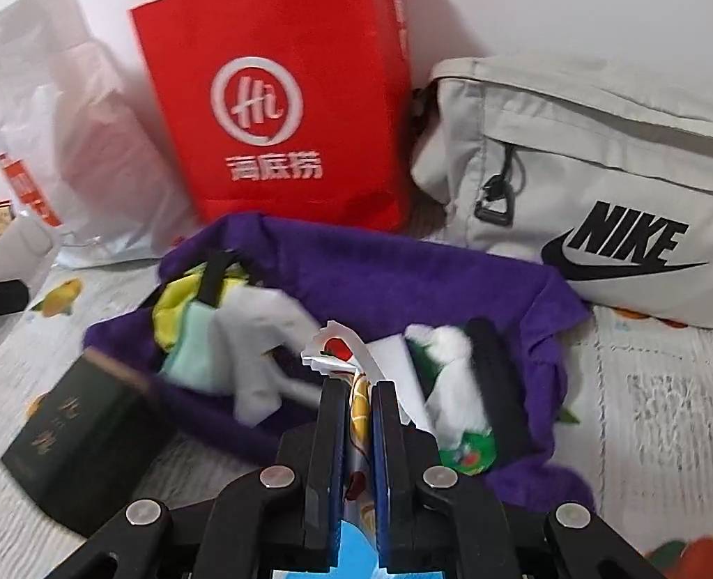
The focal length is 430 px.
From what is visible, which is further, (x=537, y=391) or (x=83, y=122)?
(x=83, y=122)

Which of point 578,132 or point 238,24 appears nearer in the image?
point 578,132

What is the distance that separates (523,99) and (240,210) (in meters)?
0.299

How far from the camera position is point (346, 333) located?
0.146m

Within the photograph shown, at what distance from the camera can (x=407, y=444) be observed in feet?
0.295

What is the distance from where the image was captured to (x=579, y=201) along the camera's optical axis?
0.280 metres

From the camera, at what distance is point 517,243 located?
330 millimetres

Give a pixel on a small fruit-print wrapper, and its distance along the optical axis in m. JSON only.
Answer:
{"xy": [339, 357], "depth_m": 0.141}

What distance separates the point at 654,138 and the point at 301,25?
28.5 centimetres

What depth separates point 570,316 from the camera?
0.940 feet

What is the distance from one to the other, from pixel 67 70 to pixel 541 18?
469 millimetres

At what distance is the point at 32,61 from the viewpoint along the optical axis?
275 mm

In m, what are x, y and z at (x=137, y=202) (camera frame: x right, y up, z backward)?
(-0.237, 0.094, -0.415)

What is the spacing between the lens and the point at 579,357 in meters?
0.296

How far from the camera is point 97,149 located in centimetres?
36.5

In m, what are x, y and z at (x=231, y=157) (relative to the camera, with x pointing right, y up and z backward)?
(-0.122, 0.128, -0.391)

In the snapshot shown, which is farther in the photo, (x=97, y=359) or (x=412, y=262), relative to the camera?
(x=412, y=262)

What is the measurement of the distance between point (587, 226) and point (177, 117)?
0.381m
